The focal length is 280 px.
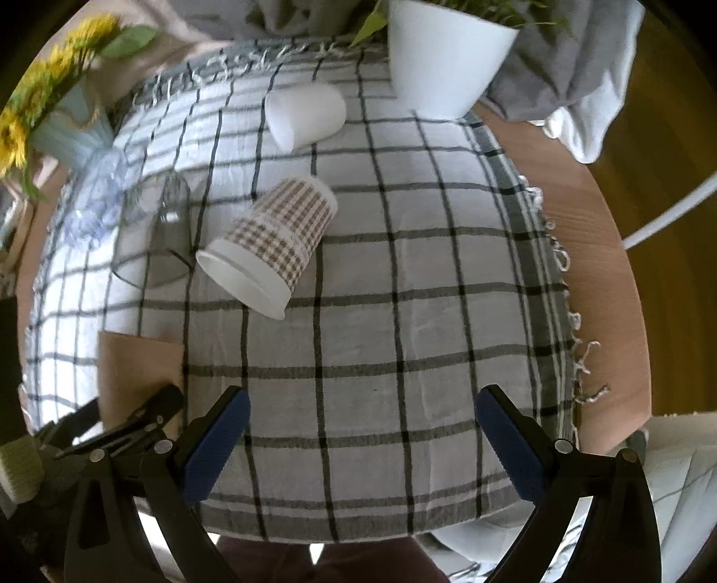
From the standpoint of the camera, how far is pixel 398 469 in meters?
0.180

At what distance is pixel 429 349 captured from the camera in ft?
0.672

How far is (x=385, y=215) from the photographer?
0.232 m

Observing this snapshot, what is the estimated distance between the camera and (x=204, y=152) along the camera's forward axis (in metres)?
0.247

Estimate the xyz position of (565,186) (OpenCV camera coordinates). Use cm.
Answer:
(27.7, -16.4, 27.4)

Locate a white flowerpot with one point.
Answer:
(443, 54)

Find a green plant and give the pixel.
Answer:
(484,9)

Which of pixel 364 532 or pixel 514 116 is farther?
pixel 514 116

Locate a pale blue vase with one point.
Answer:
(67,130)

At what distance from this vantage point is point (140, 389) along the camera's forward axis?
12.9 centimetres

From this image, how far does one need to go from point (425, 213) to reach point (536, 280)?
125mm

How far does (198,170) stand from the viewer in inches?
9.43

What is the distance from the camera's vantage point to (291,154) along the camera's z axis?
0.247m

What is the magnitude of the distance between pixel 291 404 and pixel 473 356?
0.145m

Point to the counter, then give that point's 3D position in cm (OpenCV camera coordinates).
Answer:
(596, 278), at (27.8, -3.4, 24.0)

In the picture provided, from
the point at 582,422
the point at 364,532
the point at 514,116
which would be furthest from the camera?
the point at 514,116

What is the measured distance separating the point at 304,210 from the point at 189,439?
0.494ft

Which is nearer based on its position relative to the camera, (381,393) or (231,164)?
(381,393)

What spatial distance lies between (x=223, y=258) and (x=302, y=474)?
0.161 metres

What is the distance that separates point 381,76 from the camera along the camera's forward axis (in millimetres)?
295

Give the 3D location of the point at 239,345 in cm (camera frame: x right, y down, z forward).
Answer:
(-9.6, 3.0, 19.8)
